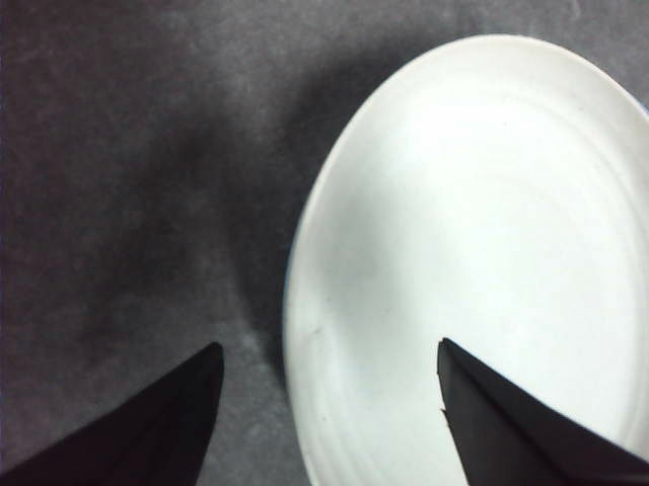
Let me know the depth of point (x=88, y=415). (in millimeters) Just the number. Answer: 140
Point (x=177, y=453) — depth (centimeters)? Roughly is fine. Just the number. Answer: 9
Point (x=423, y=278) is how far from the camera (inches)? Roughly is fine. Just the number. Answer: 7
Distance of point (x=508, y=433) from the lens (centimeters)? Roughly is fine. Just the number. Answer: 8
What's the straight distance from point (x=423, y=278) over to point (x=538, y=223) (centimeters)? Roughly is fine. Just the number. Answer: 6
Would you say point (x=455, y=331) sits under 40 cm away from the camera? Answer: Yes.
